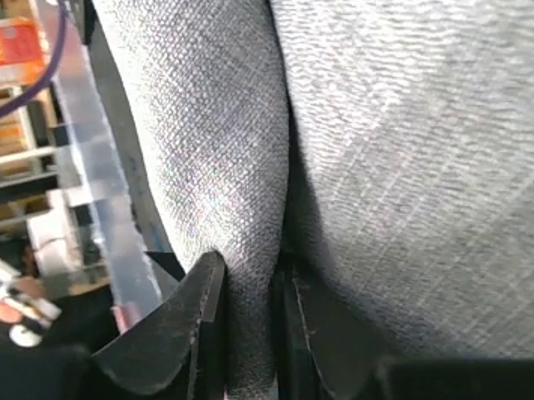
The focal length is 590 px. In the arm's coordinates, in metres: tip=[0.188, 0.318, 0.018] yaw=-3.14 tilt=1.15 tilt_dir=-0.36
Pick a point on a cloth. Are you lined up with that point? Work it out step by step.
Cloth: at (497, 21)
Where the gripper would land, going straight down: (290, 256)
Error right in the picture ≈ 0.055 m
Error up in the picture ≈ 0.074 m
Picture right, in the arm's axes = (cos(yaw), sin(yaw)) = (cos(-3.14), sin(-3.14)) = (-1.000, -0.002)
Picture up, in the arm's axes = (-sin(yaw), cos(yaw)) = (0.002, -1.000)
Move = error right * picture right + error up * picture up = 0.055 * (-1.000, -0.002) + 0.074 * (0.002, -1.000) = (-0.055, -0.074) m
Goal = tip + move = (0.188, 0.318) + (-0.055, -0.074) = (0.133, 0.244) m
Length of the move = sqrt((-0.055)^2 + (-0.074)^2) = 0.092 m
Lined up (within 0.02 m)? 0.092 >= 0.02, so no
